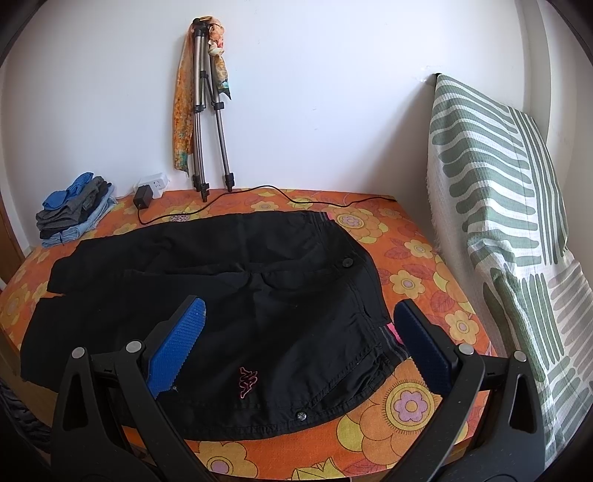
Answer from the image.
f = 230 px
How far away from the viewer does the spot @ (229, 289) sit? Round it. 0.31 meters.
The spot at (263, 117): how much farther than the spot at (315, 367)? Round it. 0.34 meters.
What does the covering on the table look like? The table is covered with an orange cloth printed with large flowers.
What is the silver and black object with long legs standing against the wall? It is a folded tripod.
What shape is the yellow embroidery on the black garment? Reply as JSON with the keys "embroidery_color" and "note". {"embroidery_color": "pink", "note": "The embroidery on the black garment is pink, not yellow, and is a small looping outline."}
Between the spot at (380, 301) and the spot at (241, 86), which is further from where the shot was taken? The spot at (241, 86).
